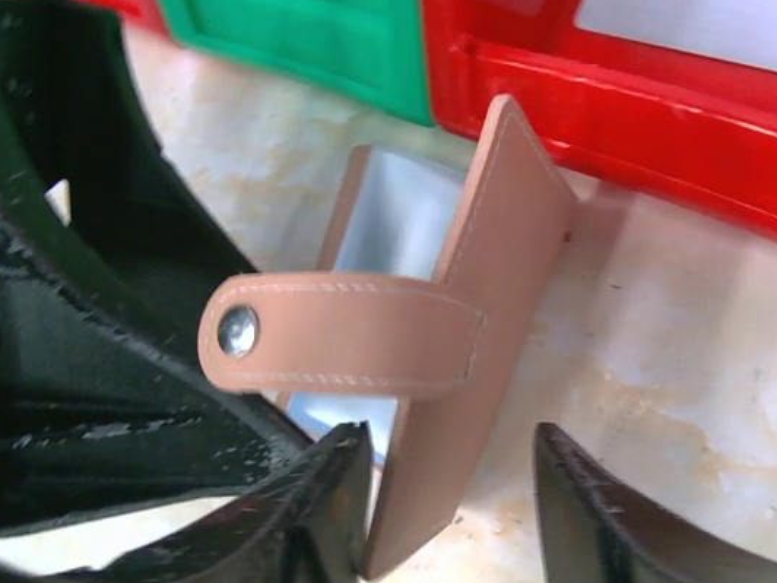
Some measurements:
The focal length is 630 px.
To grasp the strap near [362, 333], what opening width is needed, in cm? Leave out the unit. 2.0
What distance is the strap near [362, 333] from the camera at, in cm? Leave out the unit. 10.8
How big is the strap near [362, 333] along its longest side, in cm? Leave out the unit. 5.2
